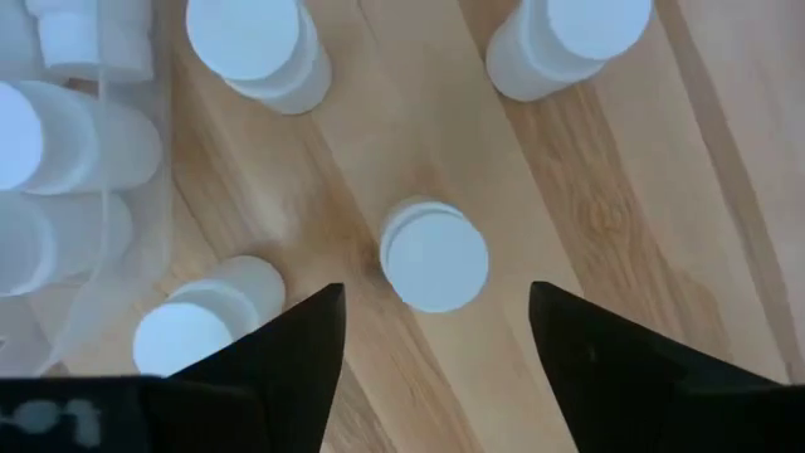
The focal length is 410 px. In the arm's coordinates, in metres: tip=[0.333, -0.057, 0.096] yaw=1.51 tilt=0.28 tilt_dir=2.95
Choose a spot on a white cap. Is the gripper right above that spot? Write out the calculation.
White cap: pixel (433, 256)
Spot straight below the gripper: (431, 278)
Gap right in the picture ≈ 0.001 m
Gap up in the picture ≈ 0.008 m
Picture right, in the arm's axes = (cos(yaw), sin(yaw)) = (cos(1.51), sin(1.51)) = (0.061, 0.998)
Picture up, in the arm's axes = (-sin(yaw), cos(yaw)) = (-0.998, 0.061)
Move = gap right · picture right + gap up · picture up = 0.001 · (0.061, 0.998) + 0.008 · (-0.998, 0.061) = (-0.008, 0.001) m
Goal = tip + move = (0.333, -0.057) + (-0.008, 0.001) = (0.325, -0.056) m
Distance to move = √((-0.008)² + 0.001²) = 0.008 m
Lined up (within 0.02 m)? 0.008 < 0.02, so yes
